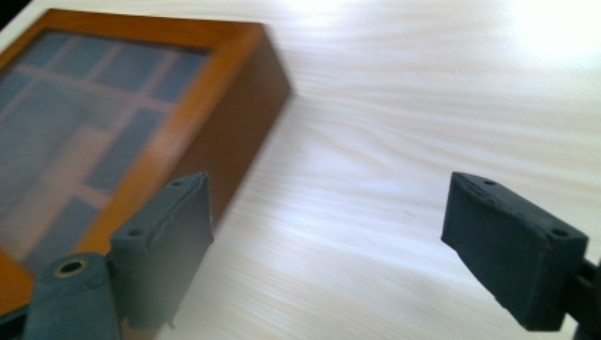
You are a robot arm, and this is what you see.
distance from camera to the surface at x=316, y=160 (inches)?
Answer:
Looks like 8.0 in.
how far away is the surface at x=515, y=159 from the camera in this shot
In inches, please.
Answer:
About 6.6 in.
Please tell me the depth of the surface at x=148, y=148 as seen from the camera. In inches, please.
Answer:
Depth: 6.5 in.
